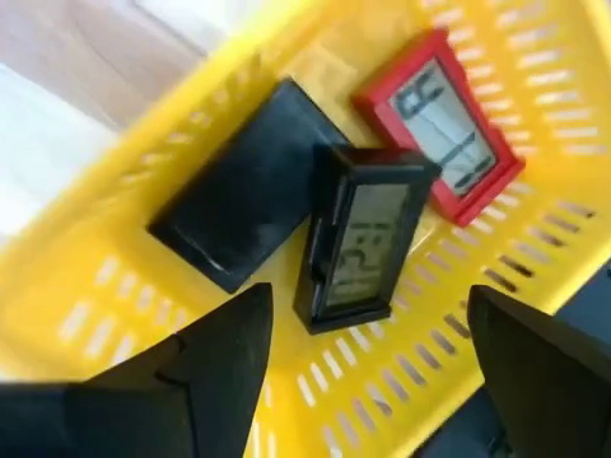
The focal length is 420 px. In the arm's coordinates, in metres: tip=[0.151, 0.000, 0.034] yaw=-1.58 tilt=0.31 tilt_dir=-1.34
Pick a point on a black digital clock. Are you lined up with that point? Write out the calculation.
Black digital clock: at (358, 235)
Going straight down, the gripper lands at: (341, 267)
Error right in the picture ≈ 0.005 m
Error up in the picture ≈ 0.010 m
Picture right, in the arm's axes = (cos(yaw), sin(yaw)) = (cos(-1.58), sin(-1.58)) = (-0.009, -1.000)
Picture up, in the arm's axes = (-sin(yaw), cos(yaw)) = (1.000, -0.009)
Move = error right · picture right + error up · picture up = 0.005 · (-0.009, -1.000) + 0.010 · (1.000, -0.009) = (0.010, -0.005) m
New position = tip + move = (0.151, 0.000) + (0.010, -0.005) = (0.161, -0.005) m
Length of the move = √(0.010² + (-0.005)²) = 0.011 m
Lined up (within 0.02 m)? 0.011 < 0.02, so yes
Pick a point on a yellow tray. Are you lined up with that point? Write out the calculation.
Yellow tray: at (536, 266)
Going straight down, the gripper lands at: (341, 267)
Error right in the picture ≈ 0.066 m
Error up in the picture ≈ -0.003 m
Picture right, in the arm's axes = (cos(yaw), sin(yaw)) = (cos(-1.58), sin(-1.58)) = (-0.009, -1.000)
Picture up, in the arm's axes = (-sin(yaw), cos(yaw)) = (1.000, -0.009)
Move = error right · picture right + error up · picture up = 0.066 · (-0.009, -1.000) + (-0.003) · (1.000, -0.009) = (-0.004, -0.066) m
New position = tip + move = (0.151, 0.000) + (-0.004, -0.066) = (0.147, -0.066) m
Length of the move = √((-0.004)² + (-0.066)²) = 0.066 m
Lined up (within 0.02 m)? 0.066 ≥ 0.02, so no
